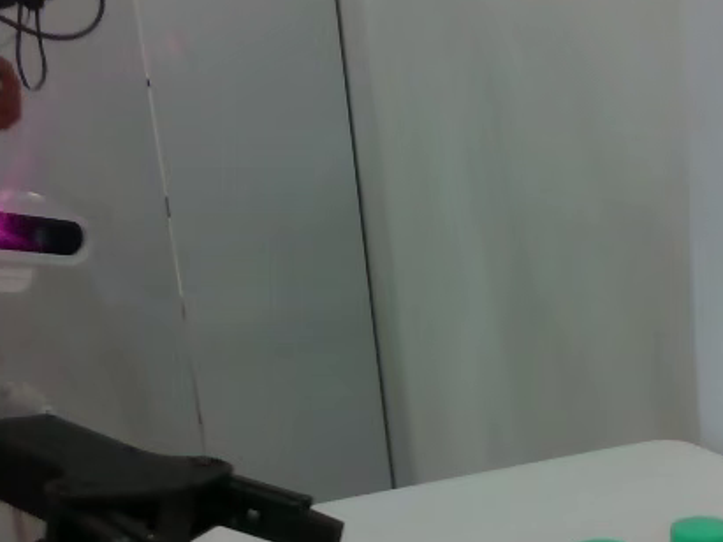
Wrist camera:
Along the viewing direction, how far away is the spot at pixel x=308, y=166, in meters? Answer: Approximately 1.481 meters
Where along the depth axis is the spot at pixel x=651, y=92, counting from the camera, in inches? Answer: Approximately 35.1 inches
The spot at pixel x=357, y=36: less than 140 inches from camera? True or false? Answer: True
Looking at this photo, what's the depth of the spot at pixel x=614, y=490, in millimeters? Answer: Approximately 775 millimeters
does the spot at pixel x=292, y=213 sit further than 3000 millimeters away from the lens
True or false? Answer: False
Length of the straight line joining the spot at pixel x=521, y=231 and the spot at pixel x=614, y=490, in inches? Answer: Approximately 15.9 inches
